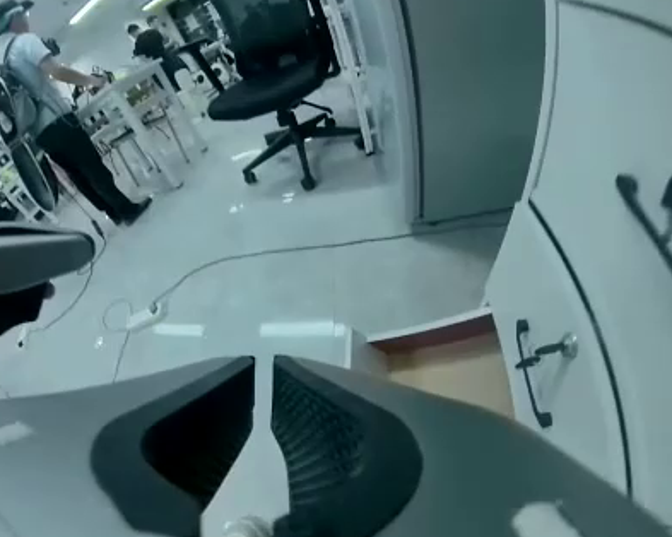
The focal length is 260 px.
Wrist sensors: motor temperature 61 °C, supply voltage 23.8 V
Operator: Camera-to-person at (43,101) range? Answer in a sentence.
Robot: The person at (43,101) lies at roughly 58.4 centimeters from the camera.
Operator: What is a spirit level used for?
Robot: A spirit level is used to check whether a surface is perfectly horizontal or vertical.
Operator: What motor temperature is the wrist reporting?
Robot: The motor temperature is 61 °C.
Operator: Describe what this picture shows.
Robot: A gripper is held near a white cabinet with an open drawer, in a bright room with a black office chair, a cable across the floor and people by tables in the background.
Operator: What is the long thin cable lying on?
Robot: The cable is lying on the shiny floor.
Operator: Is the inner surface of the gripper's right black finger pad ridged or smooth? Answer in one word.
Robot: Ridged
